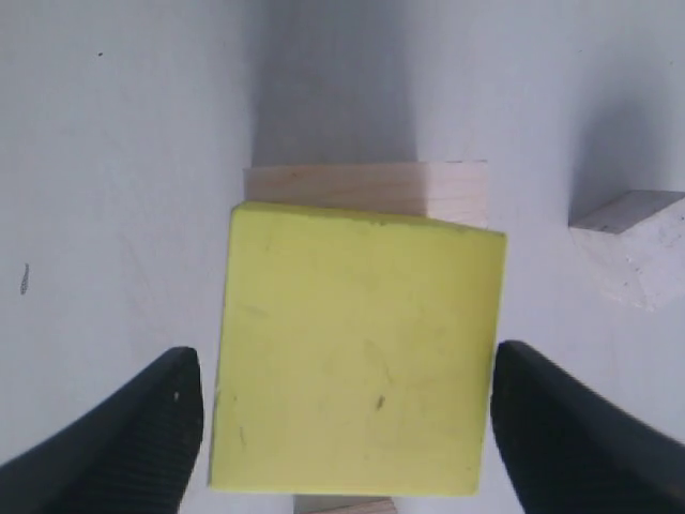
### Tell me the distance from the camera to pixel (301,353). Use cm.
about 11.1cm

### What's the range from the camera to pixel (367,155) (cm)?
about 24.8cm

### is pixel (430,121) further away than 10cm from cam
True or false?
true

### Is pixel (491,381) further back in the scene than pixel (591,250)? True or false?
false

### More than 50cm between the camera and pixel (497,214)? True or false?
false

### Can you estimate how far pixel (203,377) is from pixel (497,214) (cm)?
about 16.1cm

### Measure how far pixel (367,155) and pixel (591,250) are from each other. Use cm.
about 11.6cm

